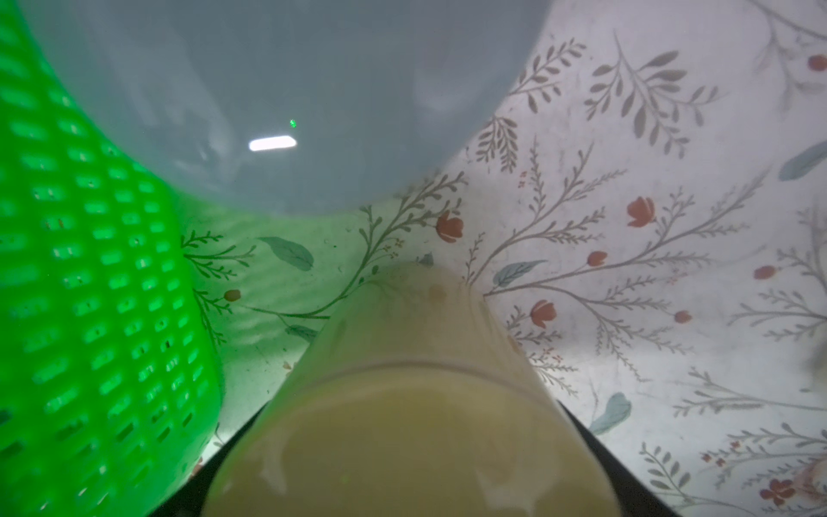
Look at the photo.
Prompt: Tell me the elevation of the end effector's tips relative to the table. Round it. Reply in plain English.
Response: The tips are 5 cm up.

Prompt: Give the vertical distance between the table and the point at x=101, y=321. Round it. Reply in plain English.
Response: Its height is 5 cm.

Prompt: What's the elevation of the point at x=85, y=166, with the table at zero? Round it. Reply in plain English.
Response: Its height is 4 cm.

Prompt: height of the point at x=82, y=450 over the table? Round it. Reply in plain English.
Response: It's 6 cm up.

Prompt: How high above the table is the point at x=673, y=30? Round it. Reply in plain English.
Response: Its height is 0 cm.

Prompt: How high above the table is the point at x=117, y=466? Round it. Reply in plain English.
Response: Its height is 6 cm.

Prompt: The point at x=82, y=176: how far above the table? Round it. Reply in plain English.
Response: It's 4 cm up.

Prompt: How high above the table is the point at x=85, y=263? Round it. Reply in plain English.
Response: Its height is 5 cm.

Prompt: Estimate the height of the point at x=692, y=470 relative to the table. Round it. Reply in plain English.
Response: Its height is 0 cm.

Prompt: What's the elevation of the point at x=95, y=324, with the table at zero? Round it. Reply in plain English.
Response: It's 5 cm up.

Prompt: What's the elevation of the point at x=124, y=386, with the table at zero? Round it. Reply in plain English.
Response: Its height is 5 cm.

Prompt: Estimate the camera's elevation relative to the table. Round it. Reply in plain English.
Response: It's 13 cm up.

